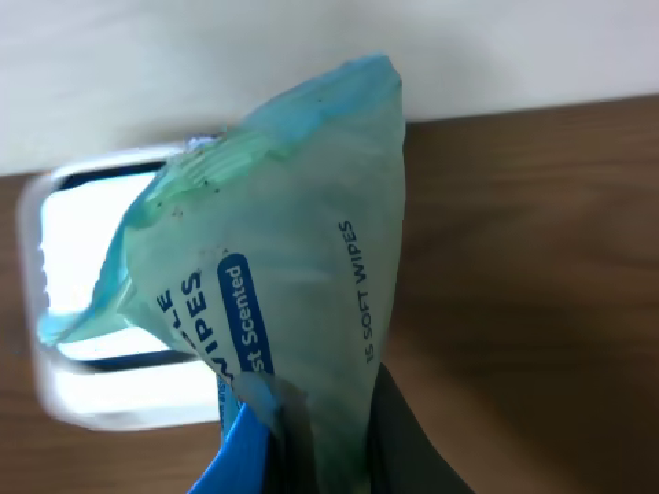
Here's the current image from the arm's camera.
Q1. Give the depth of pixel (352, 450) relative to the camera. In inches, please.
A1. Depth: 2.8 in.

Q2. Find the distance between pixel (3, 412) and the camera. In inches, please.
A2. The depth is 9.2 in.

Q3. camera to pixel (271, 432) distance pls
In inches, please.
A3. About 2.8 in.

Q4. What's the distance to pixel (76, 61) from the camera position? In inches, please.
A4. Roughly 8.0 in.

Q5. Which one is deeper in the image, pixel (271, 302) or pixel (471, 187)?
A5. The more distant is pixel (471, 187).

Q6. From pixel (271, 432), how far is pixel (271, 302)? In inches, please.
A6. ~0.9 in

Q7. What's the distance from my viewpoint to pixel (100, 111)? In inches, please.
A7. Somewhere near 9.3 in.

